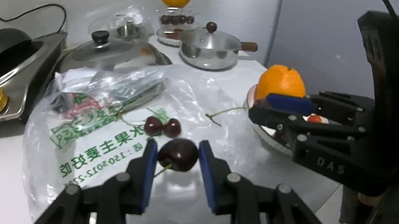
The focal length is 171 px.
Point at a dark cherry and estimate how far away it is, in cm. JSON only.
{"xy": [177, 156], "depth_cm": 11.2}
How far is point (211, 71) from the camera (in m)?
0.41
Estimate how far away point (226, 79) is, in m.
0.39
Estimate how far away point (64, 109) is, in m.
0.23
